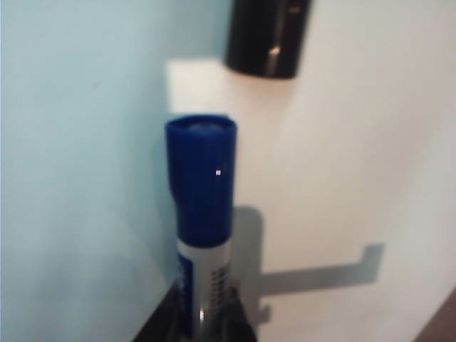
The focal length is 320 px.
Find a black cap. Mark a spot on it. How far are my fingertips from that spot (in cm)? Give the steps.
Where the fingertips would meet: at (202, 301), depth ≈ 9.5 cm
Black cap: at (266, 31), depth ≈ 6.8 cm
Forward = object depth − fingertip depth = 6.8 − 9.5 = -2.7 cm
Right of the fingertips ≈ 1.6 cm
Down from the fingertips ≈ -6.7 cm
Distance = √(forward² + right² + down²) = √((-2.7)² + 1.6² + (-6.7)²) = 7.4 cm
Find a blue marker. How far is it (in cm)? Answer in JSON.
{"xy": [200, 140], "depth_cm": 7.2}
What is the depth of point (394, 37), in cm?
8.4
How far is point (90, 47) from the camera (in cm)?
7.4
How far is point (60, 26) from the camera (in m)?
0.071
